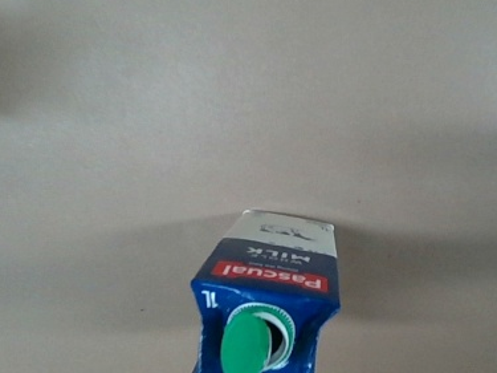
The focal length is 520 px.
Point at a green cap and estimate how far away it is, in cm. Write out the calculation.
Pixel: (247, 343)
Opposite edges: (221, 343), (270, 353)
Span in pixels = sqrt((270 - 221)^2 + (353 - 343)^2) = 50 px
Physical span: about 2.2 cm
Depth = focal length * physical span / span in pixels = 520 * 2.2 / 50 = 22.9 cm
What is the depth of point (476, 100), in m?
0.40
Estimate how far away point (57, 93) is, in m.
0.40
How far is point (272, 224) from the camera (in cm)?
36.9
